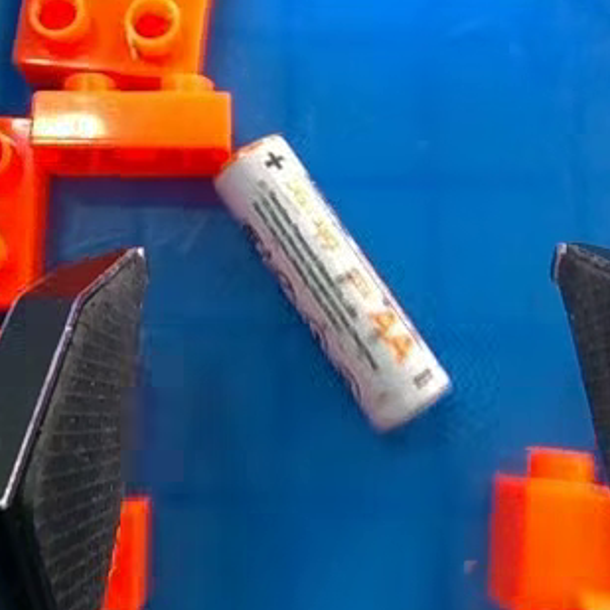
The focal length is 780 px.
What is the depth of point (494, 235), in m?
0.14
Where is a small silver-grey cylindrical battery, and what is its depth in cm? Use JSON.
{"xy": [332, 285], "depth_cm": 12.3}
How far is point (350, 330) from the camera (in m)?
0.12
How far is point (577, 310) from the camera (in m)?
0.10
